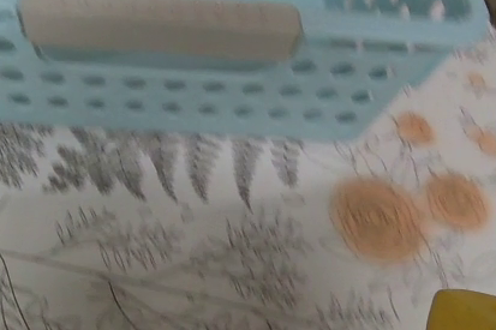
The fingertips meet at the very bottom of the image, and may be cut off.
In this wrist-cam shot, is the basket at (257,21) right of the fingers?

Yes.

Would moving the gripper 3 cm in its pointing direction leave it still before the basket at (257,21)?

Yes.

